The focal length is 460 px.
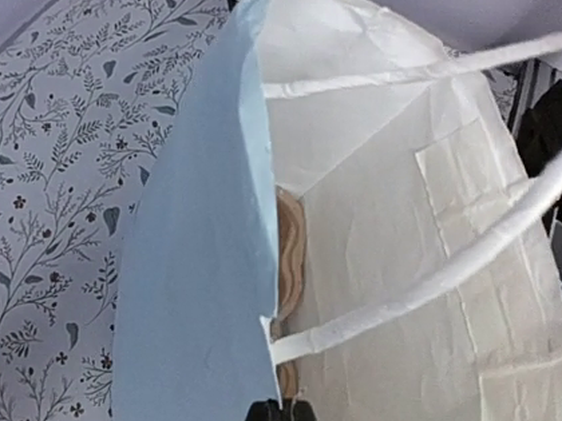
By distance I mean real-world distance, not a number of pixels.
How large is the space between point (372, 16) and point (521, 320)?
14.6cm

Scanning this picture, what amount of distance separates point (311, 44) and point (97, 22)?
54.6cm

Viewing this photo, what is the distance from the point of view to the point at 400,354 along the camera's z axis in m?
0.23

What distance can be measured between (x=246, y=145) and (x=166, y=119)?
43.9 centimetres

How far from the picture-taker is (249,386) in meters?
0.11

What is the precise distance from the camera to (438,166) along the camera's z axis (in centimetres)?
21.6

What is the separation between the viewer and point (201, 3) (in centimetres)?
62.2

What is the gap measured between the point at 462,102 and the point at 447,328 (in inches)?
4.26

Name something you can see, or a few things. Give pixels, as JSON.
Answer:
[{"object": "bag handles", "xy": [505, 54]}]

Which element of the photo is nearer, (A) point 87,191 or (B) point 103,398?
(B) point 103,398

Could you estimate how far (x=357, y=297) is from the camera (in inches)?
10.15

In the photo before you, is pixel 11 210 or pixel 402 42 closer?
pixel 402 42

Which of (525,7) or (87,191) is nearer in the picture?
(87,191)

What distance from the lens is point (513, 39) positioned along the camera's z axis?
59.2 cm

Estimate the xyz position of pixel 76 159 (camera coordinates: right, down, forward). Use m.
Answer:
(-0.243, -0.059, 0.504)

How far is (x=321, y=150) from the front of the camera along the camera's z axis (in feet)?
0.83

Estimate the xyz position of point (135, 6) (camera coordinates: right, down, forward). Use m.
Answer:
(-0.221, -0.309, 0.620)

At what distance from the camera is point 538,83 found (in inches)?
22.76
